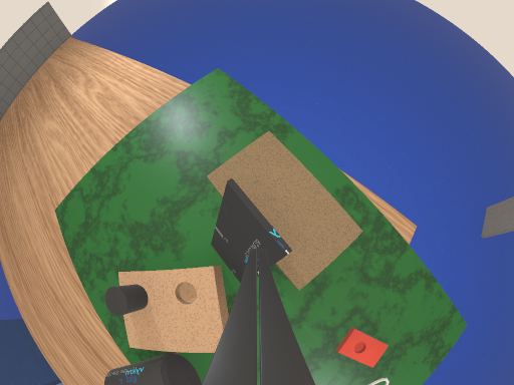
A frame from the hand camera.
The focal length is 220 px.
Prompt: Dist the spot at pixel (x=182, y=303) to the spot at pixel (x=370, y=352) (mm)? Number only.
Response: 236

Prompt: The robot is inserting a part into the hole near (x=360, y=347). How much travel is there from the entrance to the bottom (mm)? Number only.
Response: 7

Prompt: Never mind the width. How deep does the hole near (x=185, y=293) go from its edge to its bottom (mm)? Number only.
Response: 11

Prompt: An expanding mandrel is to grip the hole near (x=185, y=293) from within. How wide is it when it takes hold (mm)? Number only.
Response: 25

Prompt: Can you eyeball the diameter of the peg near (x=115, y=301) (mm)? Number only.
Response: 31

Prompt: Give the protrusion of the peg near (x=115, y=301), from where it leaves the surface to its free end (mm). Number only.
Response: 42

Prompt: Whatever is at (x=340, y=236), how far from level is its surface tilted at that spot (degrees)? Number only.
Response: 0

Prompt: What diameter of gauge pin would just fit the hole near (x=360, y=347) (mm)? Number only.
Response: 16

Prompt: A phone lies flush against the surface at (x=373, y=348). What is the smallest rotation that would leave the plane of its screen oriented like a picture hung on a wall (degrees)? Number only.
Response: 90

